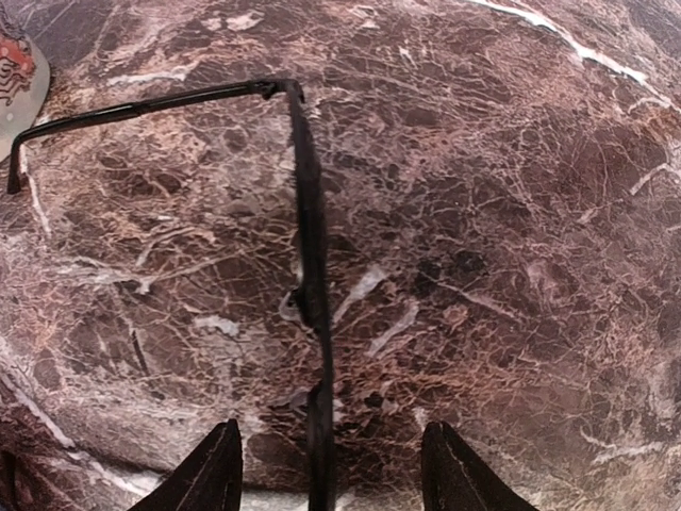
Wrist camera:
Query: what depth is pixel (202, 59) at
No need to be exact. Say it as you would aloud.
Result: one hundred thirty-six millimetres
Query: How distant is pixel (160, 242) from pixel (182, 100)? No need to be exact. Say it as you would aloud.
Result: fifty-nine millimetres
Query: Is pixel (264, 388) more in the foreground than pixel (151, 65)? Write 1 for yes and 0 for no.
Result: 1
Query: Give me the depth of pixel (182, 100). No need to be exact. Say it as you would aloud.
Result: one hundred thirty-two millimetres
Query: Camera-to-pixel (614, 409) range? No need to be exact. Say it as you would aloud.
Result: one hundred nine millimetres
